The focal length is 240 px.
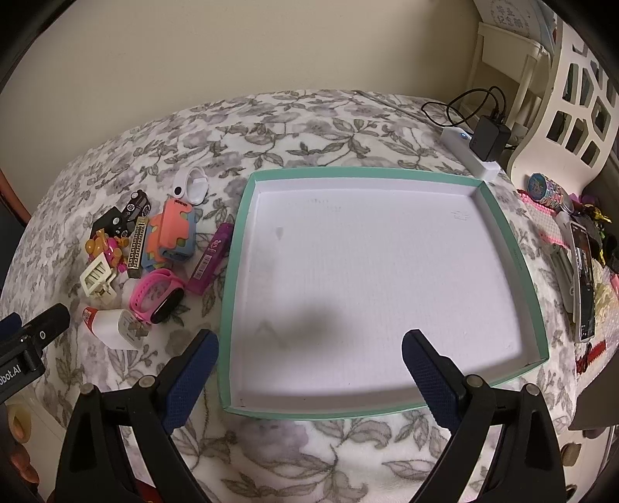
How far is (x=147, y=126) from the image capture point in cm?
43.0

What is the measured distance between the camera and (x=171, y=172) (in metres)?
0.30

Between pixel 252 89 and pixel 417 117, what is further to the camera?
pixel 252 89

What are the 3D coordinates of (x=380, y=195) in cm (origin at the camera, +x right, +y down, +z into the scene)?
(8.2, -7.9, 25.2)

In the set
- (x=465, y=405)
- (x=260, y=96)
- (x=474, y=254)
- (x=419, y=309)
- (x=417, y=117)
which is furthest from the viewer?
(x=260, y=96)

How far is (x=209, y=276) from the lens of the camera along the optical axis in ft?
0.68

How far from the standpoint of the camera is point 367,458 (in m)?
0.13

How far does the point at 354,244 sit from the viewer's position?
0.22 metres

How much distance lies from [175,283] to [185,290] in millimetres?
15

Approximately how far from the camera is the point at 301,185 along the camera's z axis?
0.26 m

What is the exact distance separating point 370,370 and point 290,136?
32.4cm

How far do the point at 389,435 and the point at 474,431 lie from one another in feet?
0.43

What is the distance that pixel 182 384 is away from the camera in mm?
69

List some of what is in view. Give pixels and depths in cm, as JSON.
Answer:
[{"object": "teal tray", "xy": [232, 294], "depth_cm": 18.0}]

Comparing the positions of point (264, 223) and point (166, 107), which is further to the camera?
point (166, 107)

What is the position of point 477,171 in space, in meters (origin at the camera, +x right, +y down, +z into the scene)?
(0.253, -0.141, 0.269)

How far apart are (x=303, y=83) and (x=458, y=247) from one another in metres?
0.48

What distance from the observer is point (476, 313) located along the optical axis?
18.0 cm
